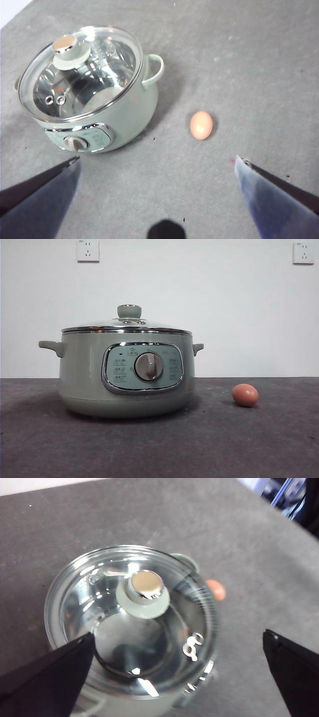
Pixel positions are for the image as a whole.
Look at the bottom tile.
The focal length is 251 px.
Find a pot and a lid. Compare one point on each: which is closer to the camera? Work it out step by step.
Pot: pixel (163, 706), depth ≈ 30.1 cm
Lid: pixel (97, 621), depth ≈ 44.2 cm
Comparison: 30.1 < 44.2
Closer to the camera: pot
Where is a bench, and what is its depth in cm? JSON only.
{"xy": [137, 504], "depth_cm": 71.4}
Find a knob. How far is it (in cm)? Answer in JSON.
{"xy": [144, 593], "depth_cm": 30.3}
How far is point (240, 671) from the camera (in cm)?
48.8
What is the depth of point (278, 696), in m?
0.48
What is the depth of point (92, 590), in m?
0.39
